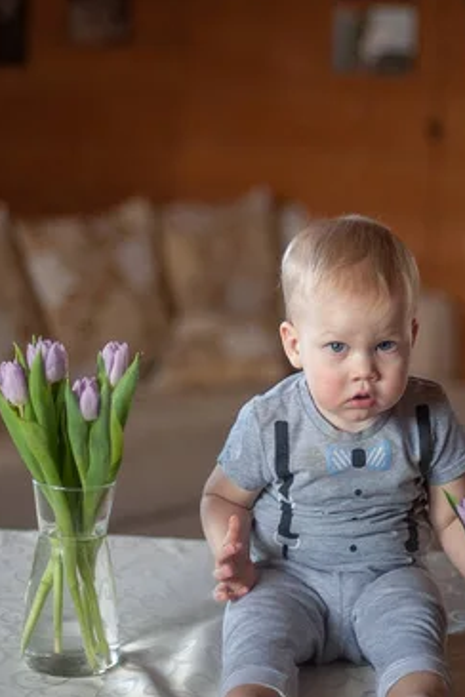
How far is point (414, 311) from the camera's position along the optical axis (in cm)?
164

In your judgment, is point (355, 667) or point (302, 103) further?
point (302, 103)

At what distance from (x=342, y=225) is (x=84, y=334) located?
7.29ft

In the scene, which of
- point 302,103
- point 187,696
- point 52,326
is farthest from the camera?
point 302,103

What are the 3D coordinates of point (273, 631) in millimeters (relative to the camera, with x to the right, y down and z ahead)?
(39, 270, 1548)

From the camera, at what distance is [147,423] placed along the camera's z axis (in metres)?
3.59

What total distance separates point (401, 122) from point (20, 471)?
5.63 feet

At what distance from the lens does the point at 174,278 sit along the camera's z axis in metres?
4.16

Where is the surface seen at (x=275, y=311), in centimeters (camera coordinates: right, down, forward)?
(11, -10, 428)

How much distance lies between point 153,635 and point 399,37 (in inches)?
120

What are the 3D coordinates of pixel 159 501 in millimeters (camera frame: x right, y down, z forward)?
(-161, 335, 3540)

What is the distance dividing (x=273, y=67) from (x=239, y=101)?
147mm

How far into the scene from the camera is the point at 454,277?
176 inches

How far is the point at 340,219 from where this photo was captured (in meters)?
1.65

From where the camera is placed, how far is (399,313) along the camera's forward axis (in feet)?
5.25

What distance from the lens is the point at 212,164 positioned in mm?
4689

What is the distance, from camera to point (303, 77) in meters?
4.55

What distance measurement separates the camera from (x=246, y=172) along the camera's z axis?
4.66 m

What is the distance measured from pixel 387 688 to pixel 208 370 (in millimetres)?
2465

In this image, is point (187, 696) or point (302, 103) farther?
point (302, 103)

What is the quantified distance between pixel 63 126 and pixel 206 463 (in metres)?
1.21

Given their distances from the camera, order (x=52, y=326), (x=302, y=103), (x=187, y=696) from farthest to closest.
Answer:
(x=302, y=103), (x=52, y=326), (x=187, y=696)

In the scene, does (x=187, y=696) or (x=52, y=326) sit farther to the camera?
(x=52, y=326)
